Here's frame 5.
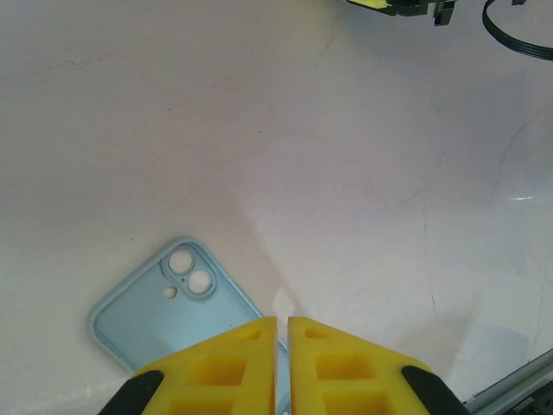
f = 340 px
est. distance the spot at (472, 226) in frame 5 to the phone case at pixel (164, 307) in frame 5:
32.6 centimetres
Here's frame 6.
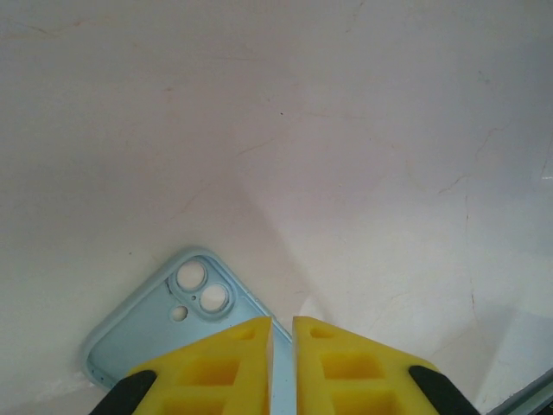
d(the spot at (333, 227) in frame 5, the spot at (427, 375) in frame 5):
20.5 centimetres
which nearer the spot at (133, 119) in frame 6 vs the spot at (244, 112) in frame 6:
The spot at (133, 119) in frame 6
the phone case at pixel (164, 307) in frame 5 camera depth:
19.7 centimetres
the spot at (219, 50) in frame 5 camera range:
21.5 centimetres
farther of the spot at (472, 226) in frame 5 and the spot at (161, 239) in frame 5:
The spot at (472, 226) in frame 5
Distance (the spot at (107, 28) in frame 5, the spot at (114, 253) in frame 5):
12.2 centimetres
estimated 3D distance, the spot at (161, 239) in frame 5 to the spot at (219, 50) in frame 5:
12.3 centimetres
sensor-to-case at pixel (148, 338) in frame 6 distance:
15.8 centimetres
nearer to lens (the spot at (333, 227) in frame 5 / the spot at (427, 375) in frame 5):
The spot at (427, 375) in frame 5
